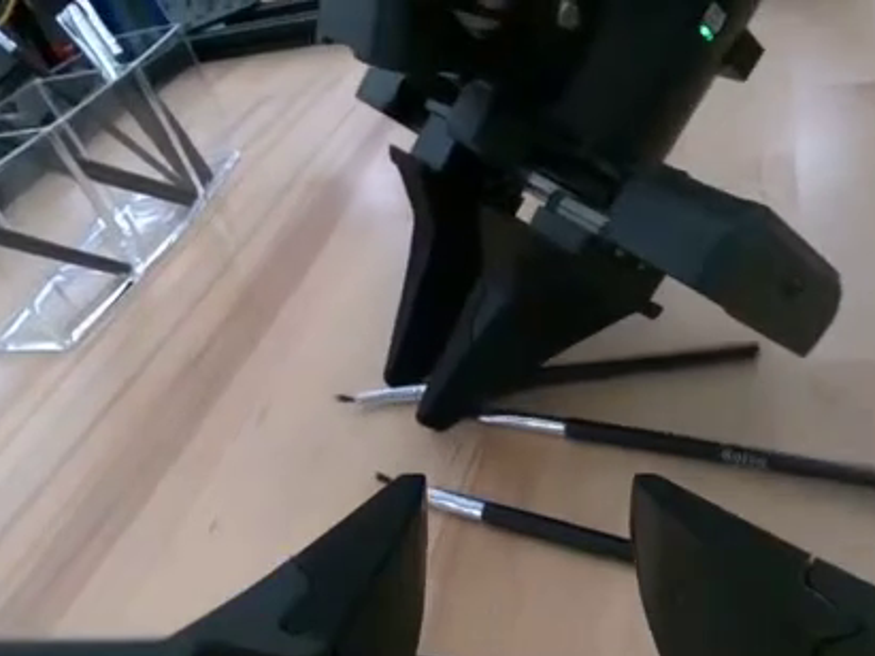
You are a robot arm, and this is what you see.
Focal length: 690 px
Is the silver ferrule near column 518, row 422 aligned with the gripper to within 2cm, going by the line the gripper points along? no
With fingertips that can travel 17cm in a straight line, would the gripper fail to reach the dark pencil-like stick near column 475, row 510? no
